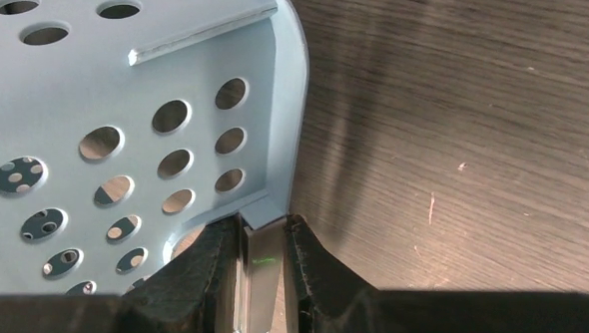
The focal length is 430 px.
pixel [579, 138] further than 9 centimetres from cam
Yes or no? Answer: Yes.
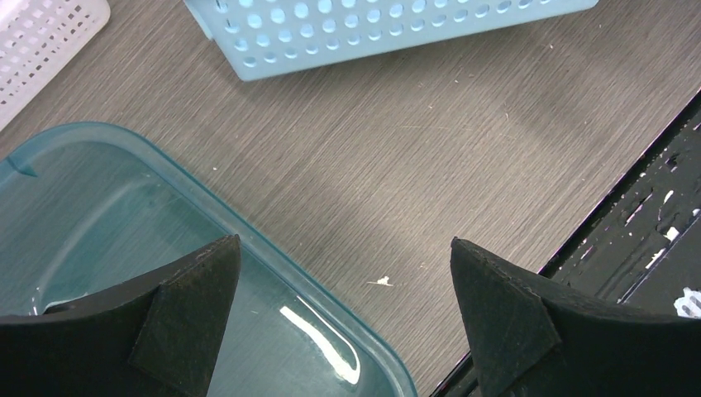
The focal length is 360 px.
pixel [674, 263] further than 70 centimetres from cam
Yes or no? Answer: No.
